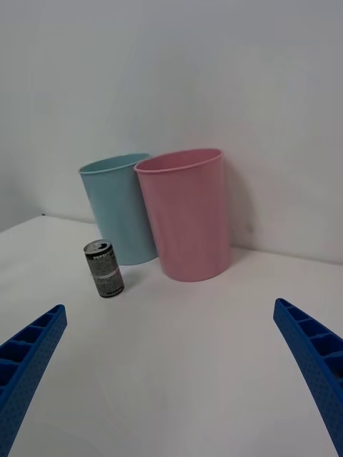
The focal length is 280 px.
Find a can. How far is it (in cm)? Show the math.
Position in the image: (103, 269)
Endpoints: (95, 240), (113, 296)
Size in pixels = √((113 − 95)² + (296 − 240)²) = 59 px
Real size ≈ 11.2 cm
Depth = focal length × real size / size in pixels = 280 × 11.2 / 59 = 53.2 cm
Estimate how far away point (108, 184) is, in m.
0.555
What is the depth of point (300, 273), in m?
0.498
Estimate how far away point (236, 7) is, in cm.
42.8
